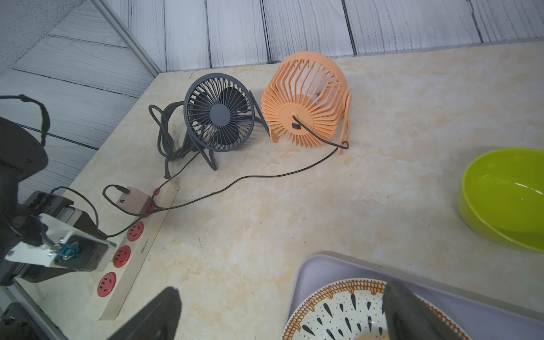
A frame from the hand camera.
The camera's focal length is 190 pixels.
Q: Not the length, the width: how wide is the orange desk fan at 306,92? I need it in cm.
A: 14.5 centimeters
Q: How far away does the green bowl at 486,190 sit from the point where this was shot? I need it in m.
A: 0.242 meters
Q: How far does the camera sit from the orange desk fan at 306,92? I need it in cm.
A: 29.2 centimeters
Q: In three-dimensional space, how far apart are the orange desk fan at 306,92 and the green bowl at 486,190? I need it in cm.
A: 26.2 centimeters
